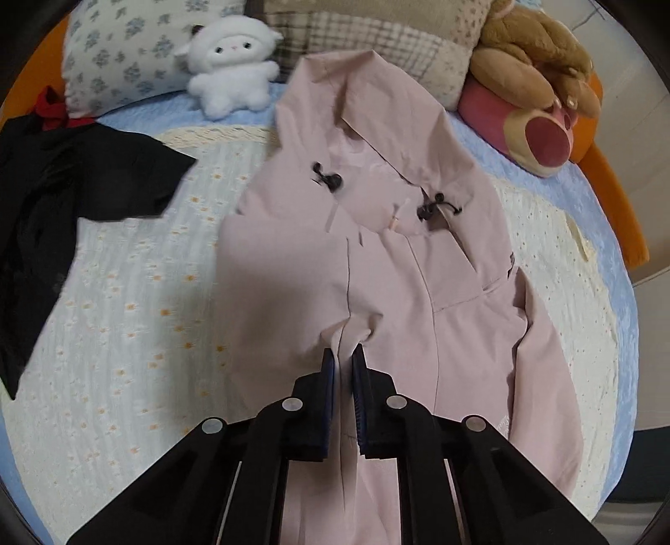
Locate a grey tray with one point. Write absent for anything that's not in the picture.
absent
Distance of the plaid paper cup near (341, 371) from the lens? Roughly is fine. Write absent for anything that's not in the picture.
absent
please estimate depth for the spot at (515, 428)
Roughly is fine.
0.18 metres.
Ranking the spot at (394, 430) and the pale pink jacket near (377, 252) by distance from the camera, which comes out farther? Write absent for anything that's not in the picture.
The pale pink jacket near (377, 252).
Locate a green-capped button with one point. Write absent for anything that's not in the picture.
absent
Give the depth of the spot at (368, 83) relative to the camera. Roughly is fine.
0.23 metres.
